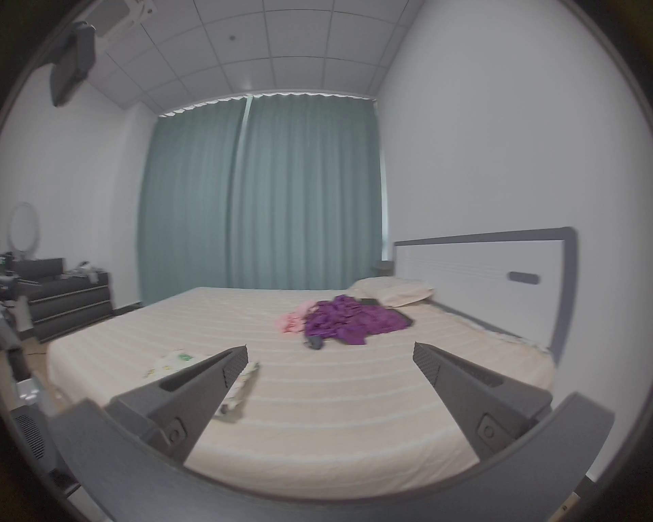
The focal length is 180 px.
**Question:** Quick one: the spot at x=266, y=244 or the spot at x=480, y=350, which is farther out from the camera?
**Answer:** spot at x=266, y=244

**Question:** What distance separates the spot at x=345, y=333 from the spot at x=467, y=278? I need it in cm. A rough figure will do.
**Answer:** 72

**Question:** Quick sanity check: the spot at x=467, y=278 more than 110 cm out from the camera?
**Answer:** no

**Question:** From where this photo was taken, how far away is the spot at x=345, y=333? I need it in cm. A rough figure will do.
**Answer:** 65

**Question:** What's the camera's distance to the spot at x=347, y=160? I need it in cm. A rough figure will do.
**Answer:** 190

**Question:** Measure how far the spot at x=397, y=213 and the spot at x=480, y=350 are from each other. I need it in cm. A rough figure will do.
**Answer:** 143

